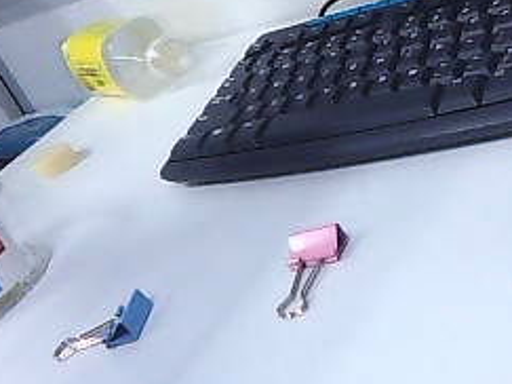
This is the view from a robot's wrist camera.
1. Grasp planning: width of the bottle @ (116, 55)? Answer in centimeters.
5.8
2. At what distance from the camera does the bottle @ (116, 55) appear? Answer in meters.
0.717
